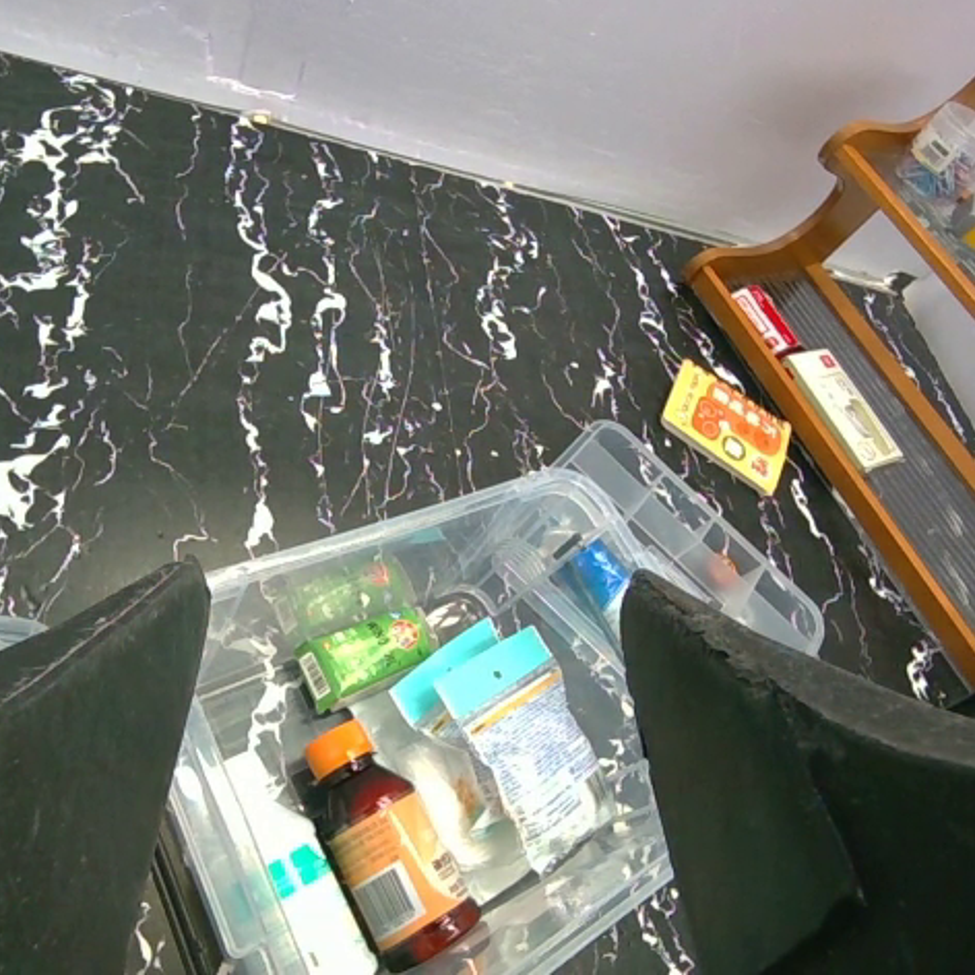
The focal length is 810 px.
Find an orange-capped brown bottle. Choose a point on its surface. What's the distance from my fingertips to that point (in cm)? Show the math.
Where the fingertips would meet: pixel (408, 588), depth ≈ 14.9 cm
Orange-capped brown bottle: pixel (399, 872), depth ≈ 32.7 cm
Forward = object depth - fingertip depth = 32.7 - 14.9 = 17.8 cm
Right of the fingertips ≈ -0.6 cm
Down from the fingertips ≈ 13.9 cm
Distance = √(forward² + right² + down²) = √(17.8² + (-0.6)² + 13.9²) = 22.6 cm
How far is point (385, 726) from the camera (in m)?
0.401
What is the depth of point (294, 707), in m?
0.392
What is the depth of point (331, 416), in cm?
49.6
